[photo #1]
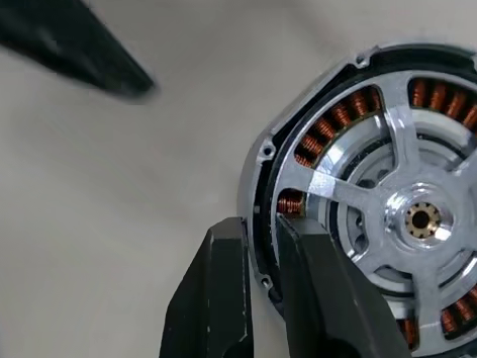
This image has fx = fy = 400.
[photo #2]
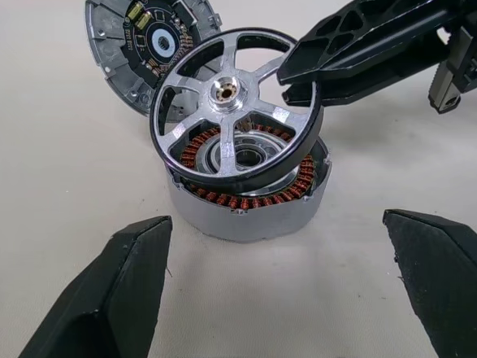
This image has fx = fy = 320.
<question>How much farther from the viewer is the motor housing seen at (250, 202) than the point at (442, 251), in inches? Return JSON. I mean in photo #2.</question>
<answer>{"estimate_in": 2.4}</answer>
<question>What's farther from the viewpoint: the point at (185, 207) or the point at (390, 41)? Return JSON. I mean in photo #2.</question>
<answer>{"estimate": "point at (185, 207)"}</answer>
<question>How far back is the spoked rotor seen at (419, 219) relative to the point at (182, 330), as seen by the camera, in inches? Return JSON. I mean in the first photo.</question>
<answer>{"estimate_in": 1.7}</answer>
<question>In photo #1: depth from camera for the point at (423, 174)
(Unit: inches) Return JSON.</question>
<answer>{"estimate_in": 4.2}</answer>
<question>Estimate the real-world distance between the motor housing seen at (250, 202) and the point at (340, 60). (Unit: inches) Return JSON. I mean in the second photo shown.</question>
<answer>{"estimate_in": 2.6}</answer>
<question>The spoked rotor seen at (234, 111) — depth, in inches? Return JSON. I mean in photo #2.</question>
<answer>{"estimate_in": 5.4}</answer>
